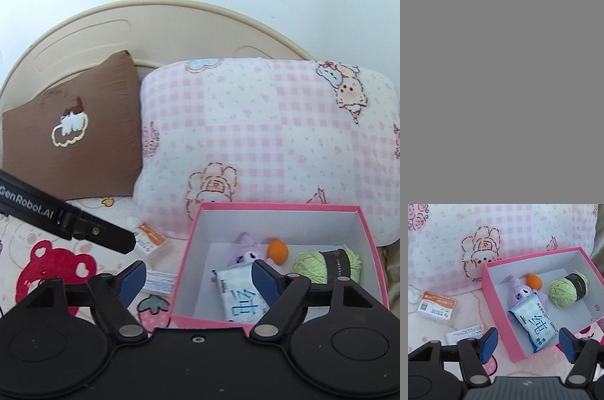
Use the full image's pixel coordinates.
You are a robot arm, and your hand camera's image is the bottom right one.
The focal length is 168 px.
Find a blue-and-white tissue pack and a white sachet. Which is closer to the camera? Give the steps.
Blue-and-white tissue pack: at (536, 326), depth ≈ 37.9 cm
White sachet: at (465, 333), depth ≈ 33.6 cm
Comparison: 33.6 < 37.9
Closer: white sachet
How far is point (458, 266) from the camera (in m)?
0.34
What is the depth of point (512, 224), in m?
0.38
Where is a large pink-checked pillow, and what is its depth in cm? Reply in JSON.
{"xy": [498, 210], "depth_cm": 34.6}
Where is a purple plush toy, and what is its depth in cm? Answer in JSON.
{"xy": [522, 294], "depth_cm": 40.3}
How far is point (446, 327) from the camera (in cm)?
34.2
